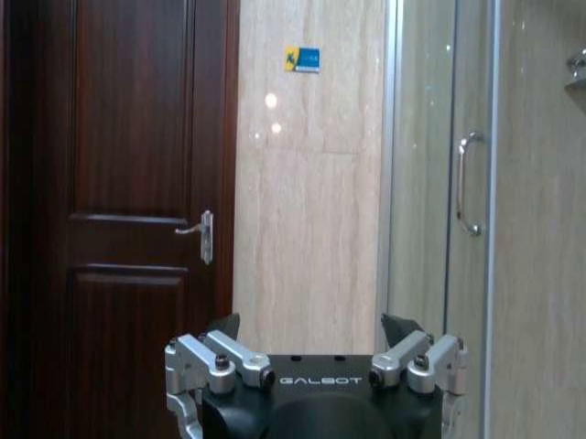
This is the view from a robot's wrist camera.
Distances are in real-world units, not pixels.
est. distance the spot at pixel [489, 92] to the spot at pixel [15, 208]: 142.3 cm
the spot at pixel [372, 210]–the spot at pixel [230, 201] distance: 49.8 cm
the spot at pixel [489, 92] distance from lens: 60.8 cm
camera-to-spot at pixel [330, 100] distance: 105.8 cm
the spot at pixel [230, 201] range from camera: 101.4 cm
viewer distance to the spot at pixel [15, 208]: 100.6 cm
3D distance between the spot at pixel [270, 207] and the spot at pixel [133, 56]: 66.8 cm
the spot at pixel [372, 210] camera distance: 106.4 cm
